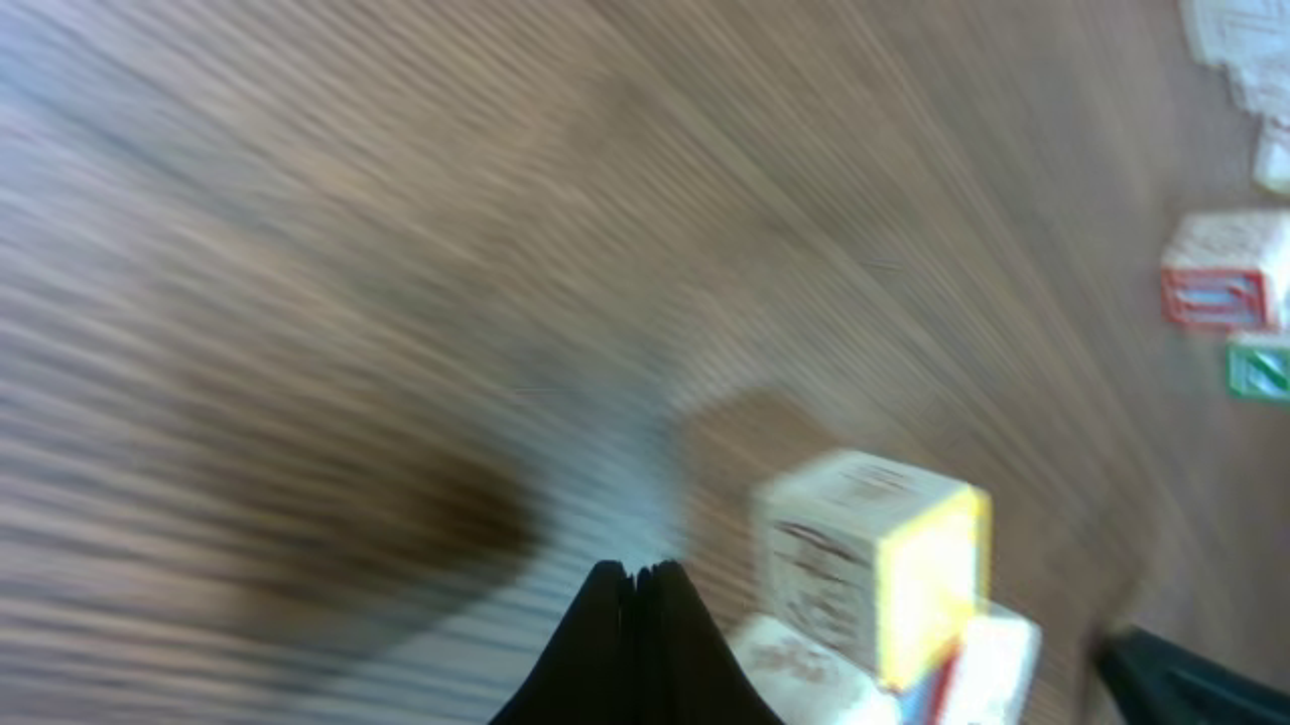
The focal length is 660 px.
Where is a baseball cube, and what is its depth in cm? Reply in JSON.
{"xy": [1224, 264], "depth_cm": 22.2}
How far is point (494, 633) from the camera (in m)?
0.102
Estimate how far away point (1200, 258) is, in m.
0.228
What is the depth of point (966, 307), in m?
0.166
